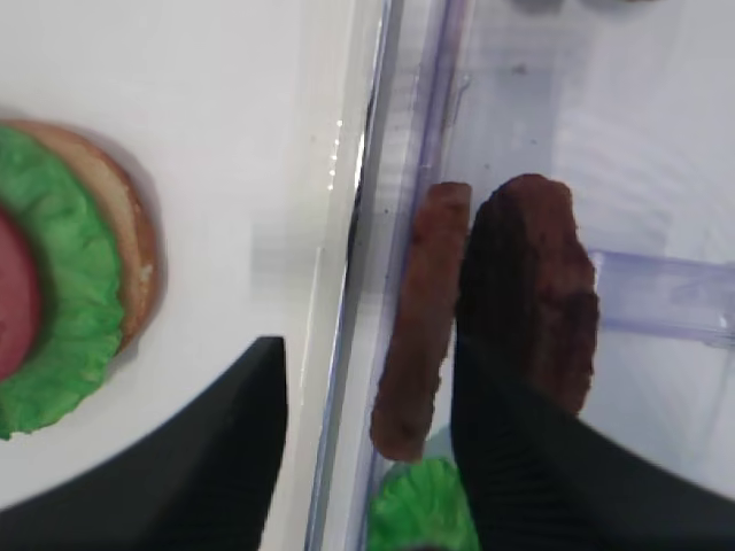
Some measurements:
Between the spot at pixel <66, 77> and the spot at pixel <227, 512>, the one more in the foreground is the spot at pixel <227, 512>.
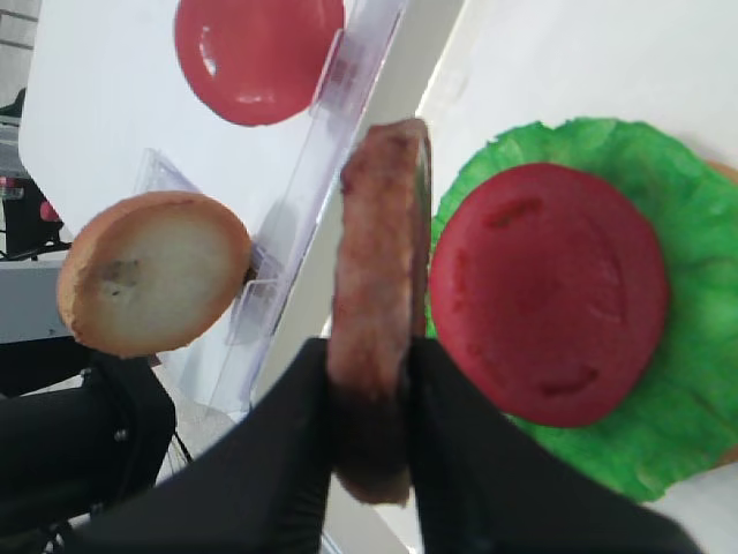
Between the spot at pixel <435, 202> and the spot at pixel <160, 336>, the one more in the foreground is the spot at pixel <435, 202>.
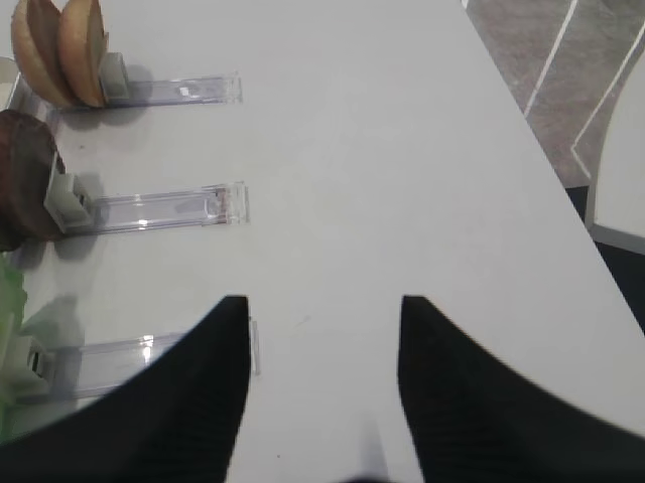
Between the spot at pixel <127, 397> and the spot at pixel <368, 173>, the one more in the foreground is the spot at pixel <127, 397>.
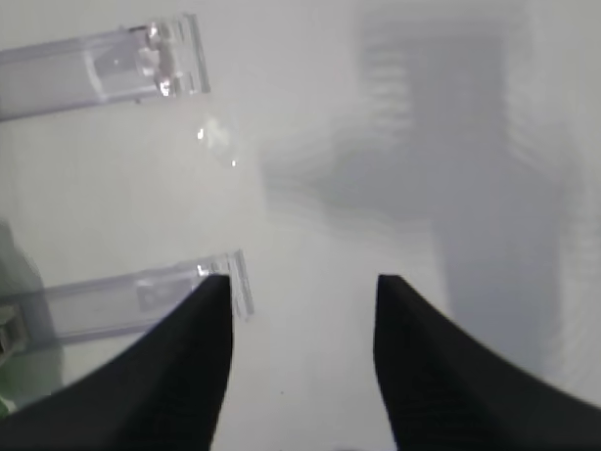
Between the spot at pixel <517, 375> and the spot at pixel <14, 82>, the one more in the foreground is the spot at pixel <517, 375>.
